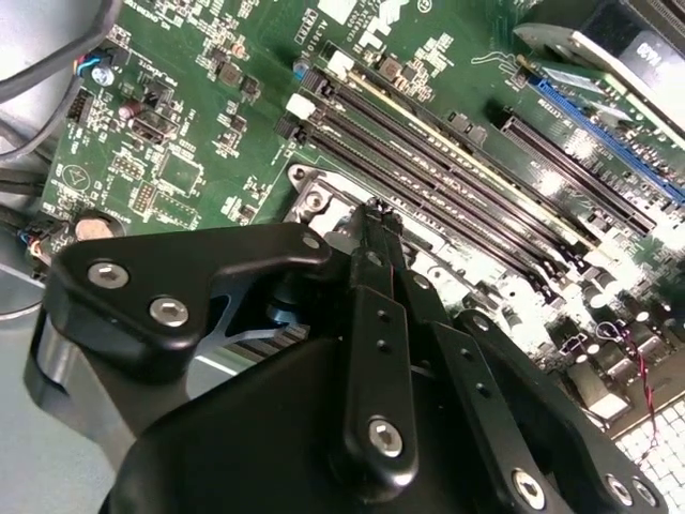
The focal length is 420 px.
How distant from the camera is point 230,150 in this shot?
0.18 m

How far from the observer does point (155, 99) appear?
0.17m

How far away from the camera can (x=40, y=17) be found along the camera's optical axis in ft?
0.57

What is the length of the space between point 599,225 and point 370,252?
13.6cm

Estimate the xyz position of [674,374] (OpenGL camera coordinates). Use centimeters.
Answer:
(16.8, -6.0, -21.1)

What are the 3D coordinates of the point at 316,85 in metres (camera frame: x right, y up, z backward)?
(-0.009, 0.062, -0.153)

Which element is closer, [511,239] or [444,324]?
[444,324]

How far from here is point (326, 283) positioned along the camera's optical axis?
4.39 inches

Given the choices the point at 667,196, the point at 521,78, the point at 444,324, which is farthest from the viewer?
the point at 667,196

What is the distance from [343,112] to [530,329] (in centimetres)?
15.4

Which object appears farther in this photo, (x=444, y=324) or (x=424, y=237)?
(x=424, y=237)

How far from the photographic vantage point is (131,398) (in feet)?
0.22

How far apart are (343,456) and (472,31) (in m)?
0.16

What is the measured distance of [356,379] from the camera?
72 mm

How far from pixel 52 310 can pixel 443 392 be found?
0.07 m

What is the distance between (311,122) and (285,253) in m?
0.08

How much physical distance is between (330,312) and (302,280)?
11 millimetres

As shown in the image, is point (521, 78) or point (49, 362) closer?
point (49, 362)

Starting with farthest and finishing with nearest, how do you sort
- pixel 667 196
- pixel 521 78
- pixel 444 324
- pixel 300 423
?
1. pixel 667 196
2. pixel 521 78
3. pixel 444 324
4. pixel 300 423

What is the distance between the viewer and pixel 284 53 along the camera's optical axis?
165mm

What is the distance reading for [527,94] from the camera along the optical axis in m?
0.17

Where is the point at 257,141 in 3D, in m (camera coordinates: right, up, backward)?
(-0.036, 0.049, -0.183)

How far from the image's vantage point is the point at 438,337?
95mm
